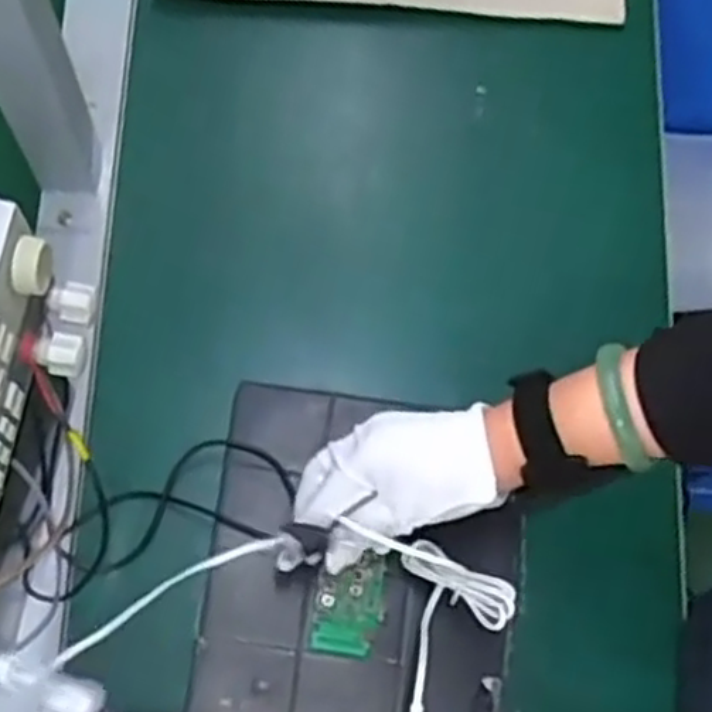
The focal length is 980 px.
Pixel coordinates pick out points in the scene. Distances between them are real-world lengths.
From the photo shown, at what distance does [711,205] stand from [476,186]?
0.424 meters

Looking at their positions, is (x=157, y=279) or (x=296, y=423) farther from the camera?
(x=157, y=279)

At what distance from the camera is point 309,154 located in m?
0.736

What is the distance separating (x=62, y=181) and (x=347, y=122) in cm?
21.2

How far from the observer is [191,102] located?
0.726m

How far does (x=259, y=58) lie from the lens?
0.737 meters

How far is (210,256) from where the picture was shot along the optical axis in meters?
0.723

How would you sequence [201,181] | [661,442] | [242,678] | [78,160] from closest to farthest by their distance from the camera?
[661,442], [242,678], [78,160], [201,181]

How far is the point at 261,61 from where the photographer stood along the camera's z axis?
0.736 metres

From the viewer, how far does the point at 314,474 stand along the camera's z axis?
1.822 ft

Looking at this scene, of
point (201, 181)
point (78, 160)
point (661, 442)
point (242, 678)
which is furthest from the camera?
point (201, 181)

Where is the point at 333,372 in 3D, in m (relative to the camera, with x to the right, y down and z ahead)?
(-0.017, 0.013, 0.733)

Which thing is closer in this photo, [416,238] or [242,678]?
[242,678]

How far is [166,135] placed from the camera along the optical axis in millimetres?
720

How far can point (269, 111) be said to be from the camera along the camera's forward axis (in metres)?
0.735

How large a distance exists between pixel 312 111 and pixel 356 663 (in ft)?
1.305

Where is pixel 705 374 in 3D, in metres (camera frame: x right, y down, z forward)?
(0.173, 0.010, 0.496)

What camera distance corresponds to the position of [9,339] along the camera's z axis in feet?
1.597

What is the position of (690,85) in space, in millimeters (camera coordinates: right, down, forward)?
(343, -277, 1051)

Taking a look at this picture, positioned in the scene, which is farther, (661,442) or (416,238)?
(416,238)

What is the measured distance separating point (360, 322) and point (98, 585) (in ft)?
0.872

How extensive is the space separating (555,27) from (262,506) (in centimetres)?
42.3

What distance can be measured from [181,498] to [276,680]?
0.135 meters
